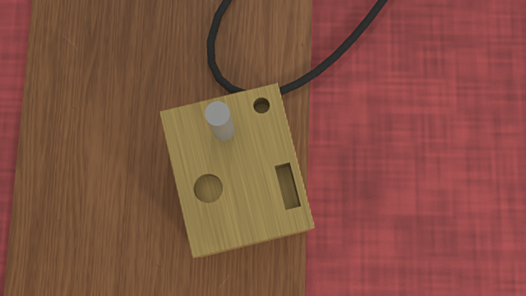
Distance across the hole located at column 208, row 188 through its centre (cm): 1.8 centimeters
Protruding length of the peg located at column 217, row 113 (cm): 5.0 centimeters
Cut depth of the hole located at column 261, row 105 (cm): 1.8 centimeters
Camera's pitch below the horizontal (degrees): 81°
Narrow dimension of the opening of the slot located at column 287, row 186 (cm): 1.0 centimeters
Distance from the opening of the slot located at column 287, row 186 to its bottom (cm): 1.9 centimeters
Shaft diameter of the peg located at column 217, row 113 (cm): 1.4 centimeters
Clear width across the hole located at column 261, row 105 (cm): 1.0 centimeters
